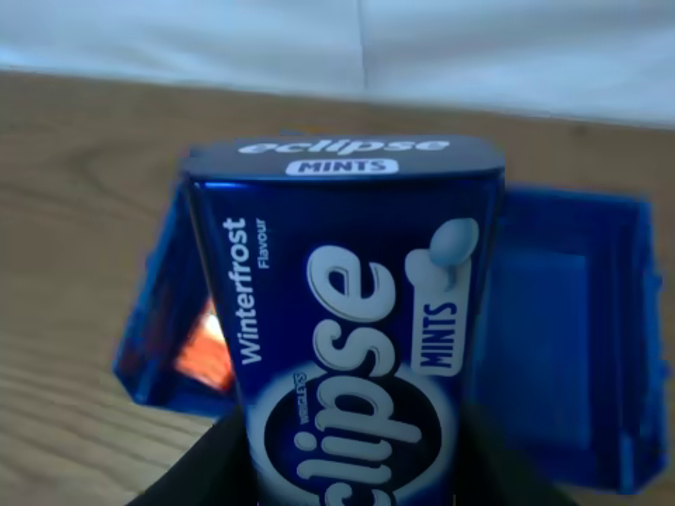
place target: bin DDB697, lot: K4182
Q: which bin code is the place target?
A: The place target is bin DDB697.
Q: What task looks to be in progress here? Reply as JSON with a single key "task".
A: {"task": "holding or moving a container above blue bins, possibly to place it in one"}
Q: I'd like to know the distance between the blue tray at pixel (581, 323) and the blue mint tin at pixel (341, 294). Roughly is fine.
A: 32 centimetres
Q: Range to the blue tray at pixel (581, 323)? Roughly is fine.
A: 32 centimetres
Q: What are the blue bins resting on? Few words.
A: on a wood-look surface
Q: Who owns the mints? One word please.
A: Unknown
